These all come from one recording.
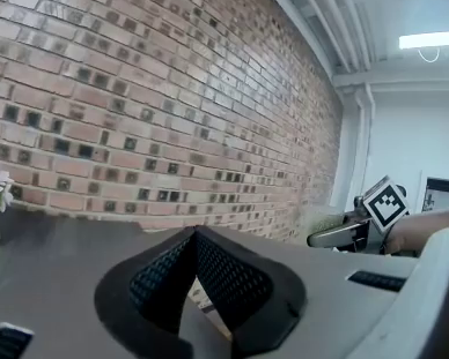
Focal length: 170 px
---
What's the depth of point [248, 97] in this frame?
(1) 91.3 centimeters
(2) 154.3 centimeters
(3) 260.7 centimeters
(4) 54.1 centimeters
1
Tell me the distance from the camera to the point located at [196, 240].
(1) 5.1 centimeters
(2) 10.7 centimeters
2
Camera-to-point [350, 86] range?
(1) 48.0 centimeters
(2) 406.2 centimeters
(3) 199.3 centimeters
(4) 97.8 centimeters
3
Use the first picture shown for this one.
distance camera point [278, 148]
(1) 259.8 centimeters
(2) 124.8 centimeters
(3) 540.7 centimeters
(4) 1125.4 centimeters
2
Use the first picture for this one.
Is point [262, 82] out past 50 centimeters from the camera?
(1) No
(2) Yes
2
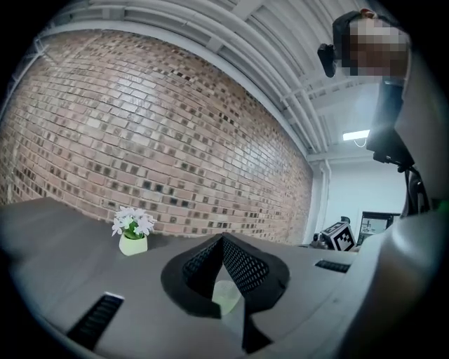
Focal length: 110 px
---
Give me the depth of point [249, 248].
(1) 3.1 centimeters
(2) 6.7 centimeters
2
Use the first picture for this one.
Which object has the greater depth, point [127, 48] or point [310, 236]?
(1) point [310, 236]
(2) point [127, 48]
2
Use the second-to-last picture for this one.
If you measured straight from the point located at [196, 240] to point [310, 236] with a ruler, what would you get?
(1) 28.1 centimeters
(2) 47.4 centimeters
1
